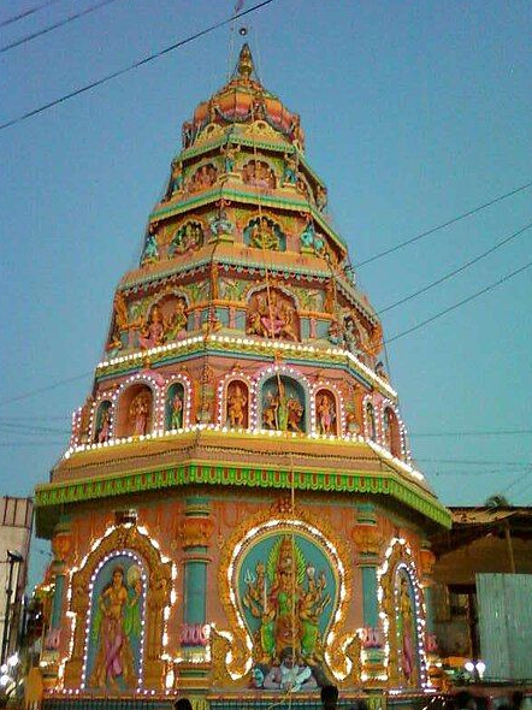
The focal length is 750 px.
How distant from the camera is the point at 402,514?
1770cm

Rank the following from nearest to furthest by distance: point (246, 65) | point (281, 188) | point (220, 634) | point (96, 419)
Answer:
point (220, 634) < point (96, 419) < point (281, 188) < point (246, 65)

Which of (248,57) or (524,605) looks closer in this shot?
(524,605)

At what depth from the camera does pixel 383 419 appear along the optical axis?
19414mm

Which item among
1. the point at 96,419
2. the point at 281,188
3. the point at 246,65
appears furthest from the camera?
the point at 246,65

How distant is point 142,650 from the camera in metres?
15.1

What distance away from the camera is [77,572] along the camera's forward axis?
16.5 m

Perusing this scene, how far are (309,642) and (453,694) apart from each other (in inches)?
118

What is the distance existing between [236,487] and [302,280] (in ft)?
21.4

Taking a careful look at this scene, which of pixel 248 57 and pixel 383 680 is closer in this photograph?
pixel 383 680

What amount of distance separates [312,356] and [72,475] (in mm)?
6342

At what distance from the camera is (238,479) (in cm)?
1550

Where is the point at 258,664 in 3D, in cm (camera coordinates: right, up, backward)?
(-15, -612, -1480)

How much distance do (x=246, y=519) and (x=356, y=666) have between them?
3.68 m

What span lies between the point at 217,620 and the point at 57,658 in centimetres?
370

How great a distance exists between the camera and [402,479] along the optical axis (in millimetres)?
16791

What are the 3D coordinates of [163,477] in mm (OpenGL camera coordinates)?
(-2153, -2555, -15657)

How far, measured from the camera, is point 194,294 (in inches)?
781

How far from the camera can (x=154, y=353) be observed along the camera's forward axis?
61.5 feet

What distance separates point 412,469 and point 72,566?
8613 mm

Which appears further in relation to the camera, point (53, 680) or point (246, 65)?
point (246, 65)

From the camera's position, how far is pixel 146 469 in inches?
625

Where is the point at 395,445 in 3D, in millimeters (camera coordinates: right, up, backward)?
(3463, -2431, -20041)
